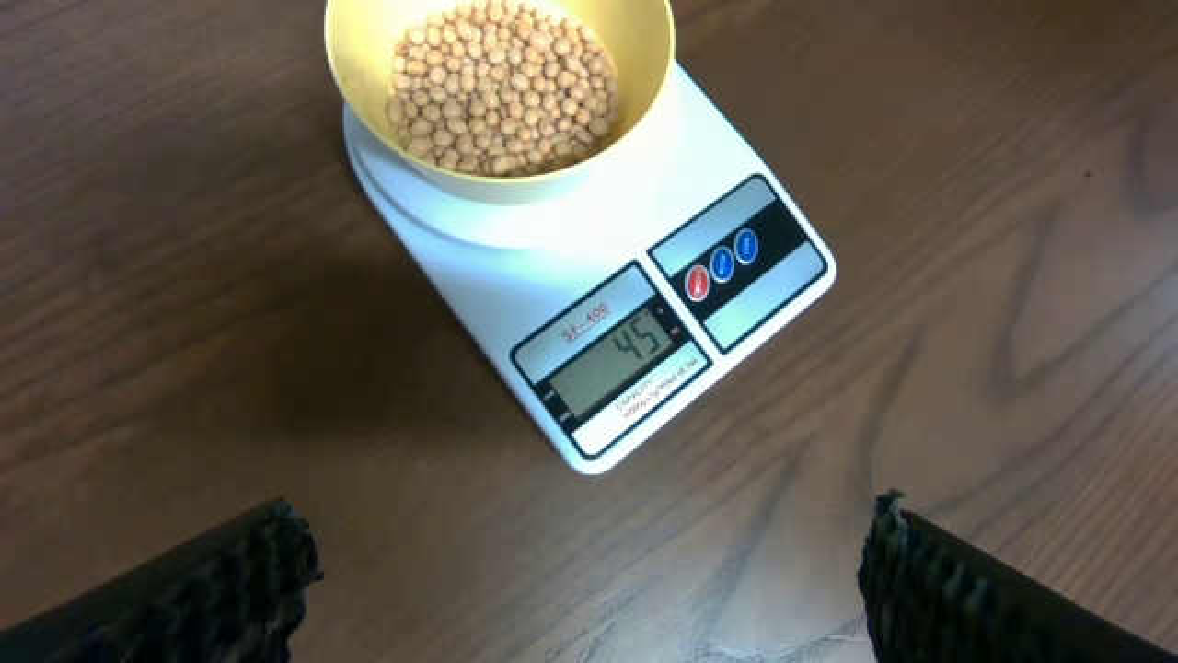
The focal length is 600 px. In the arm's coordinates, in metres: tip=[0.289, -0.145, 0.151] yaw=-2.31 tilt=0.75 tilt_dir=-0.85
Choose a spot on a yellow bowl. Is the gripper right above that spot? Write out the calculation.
Yellow bowl: at (365, 83)
Where the gripper would land: (553, 522)
Error right in the image ~ -0.072 m
Error up in the image ~ 0.148 m
Image right, in the arm's axes = (cos(yaw), sin(yaw)) = (cos(-2.31), sin(-2.31)) = (-0.674, -0.739)
Image up, in the arm's axes = (-sin(yaw), cos(yaw)) = (0.739, -0.674)
Move = error right * image right + error up * image up = -0.072 * (-0.674, -0.739) + 0.148 * (0.739, -0.674) = (0.158, -0.047) m
Goal = tip + move = (0.289, -0.145) + (0.158, -0.047) = (0.447, -0.192) m
Distance to move = sqrt(0.158**2 + (-0.047)**2) = 0.165 m
Lined up (within 0.02 m)? 0.165 >= 0.02, so no
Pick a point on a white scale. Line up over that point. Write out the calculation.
White scale: at (623, 284)
Where the gripper would land: (553, 522)
Error right in the image ~ 0.026 m
Error up in the image ~ 0.095 m
Image right, in the arm's axes = (cos(yaw), sin(yaw)) = (cos(-2.31), sin(-2.31)) = (-0.674, -0.739)
Image up, in the arm's axes = (-sin(yaw), cos(yaw)) = (0.739, -0.674)
Move = error right * image right + error up * image up = 0.026 * (-0.674, -0.739) + 0.095 * (0.739, -0.674) = (0.053, -0.083) m
Goal = tip + move = (0.289, -0.145) + (0.053, -0.083) = (0.342, -0.228) m
Distance to move = sqrt(0.053**2 + (-0.083)**2) = 0.098 m
Already lined up (within 0.02 m)? 0.098 >= 0.02, so no
